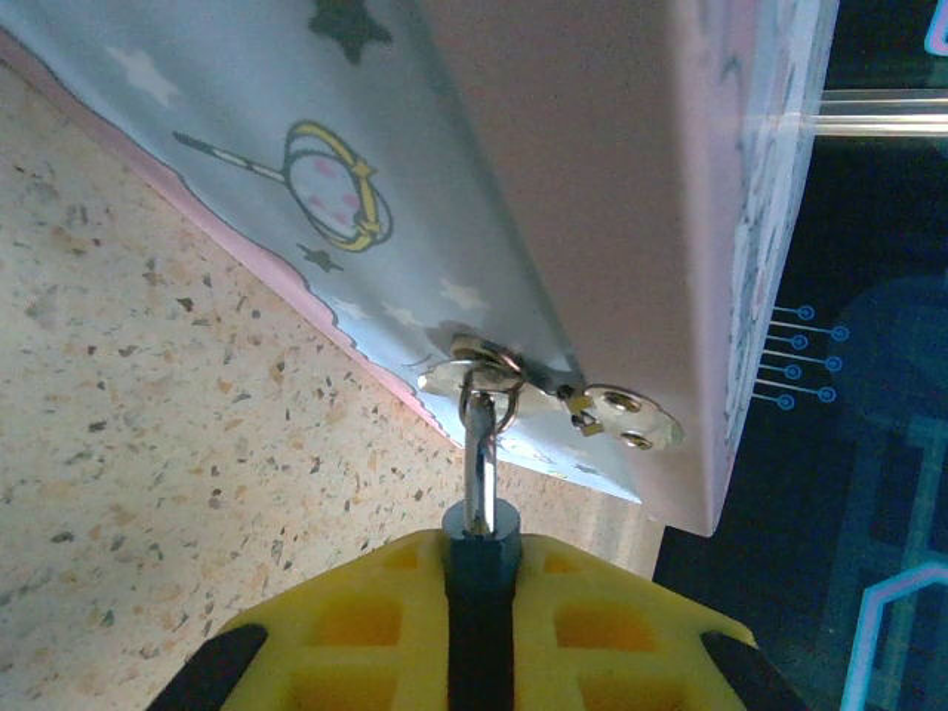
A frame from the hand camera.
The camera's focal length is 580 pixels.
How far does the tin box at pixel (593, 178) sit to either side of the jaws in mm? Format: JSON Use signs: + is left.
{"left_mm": -8}

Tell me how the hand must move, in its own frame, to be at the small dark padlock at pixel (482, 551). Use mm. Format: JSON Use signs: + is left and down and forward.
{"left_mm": 0, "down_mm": -17, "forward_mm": -13}

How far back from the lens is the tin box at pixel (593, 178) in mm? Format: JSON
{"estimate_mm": 44}

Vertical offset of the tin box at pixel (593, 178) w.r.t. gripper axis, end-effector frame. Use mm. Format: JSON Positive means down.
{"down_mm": -65}

